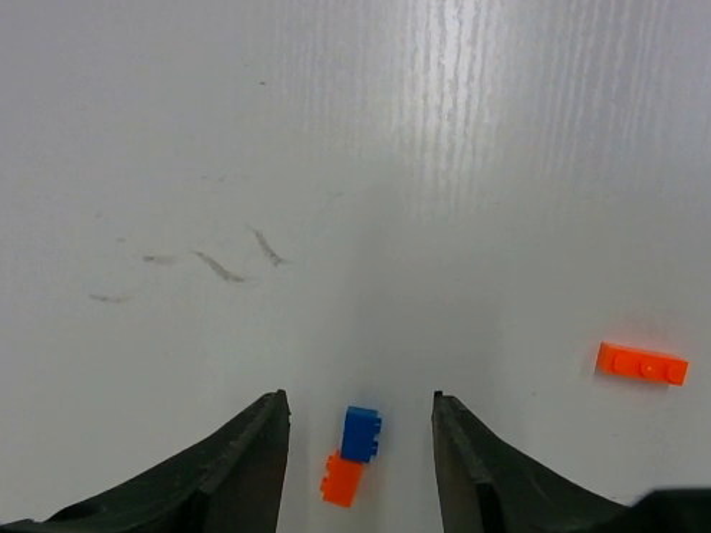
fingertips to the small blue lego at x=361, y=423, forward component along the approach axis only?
approx. 1.4 cm
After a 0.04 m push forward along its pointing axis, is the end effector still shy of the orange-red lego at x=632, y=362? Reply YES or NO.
NO
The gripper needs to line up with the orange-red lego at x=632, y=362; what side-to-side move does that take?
8.2 cm right
